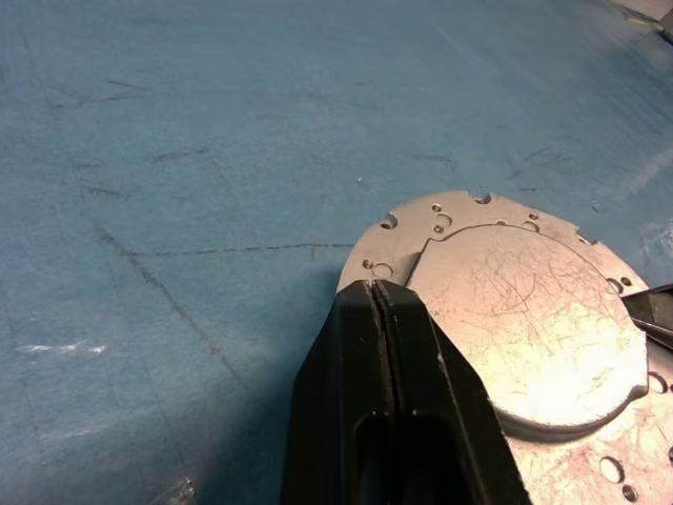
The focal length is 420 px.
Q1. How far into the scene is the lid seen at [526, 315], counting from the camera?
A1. 10.4 cm

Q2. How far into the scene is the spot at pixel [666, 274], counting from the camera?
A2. 24.7 cm

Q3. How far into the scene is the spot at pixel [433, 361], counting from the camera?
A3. 6.7 cm

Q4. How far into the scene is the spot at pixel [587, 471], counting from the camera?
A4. 8.8 cm

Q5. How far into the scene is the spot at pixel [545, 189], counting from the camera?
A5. 24.5 cm

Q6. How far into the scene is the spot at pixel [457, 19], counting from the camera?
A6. 36.0 cm

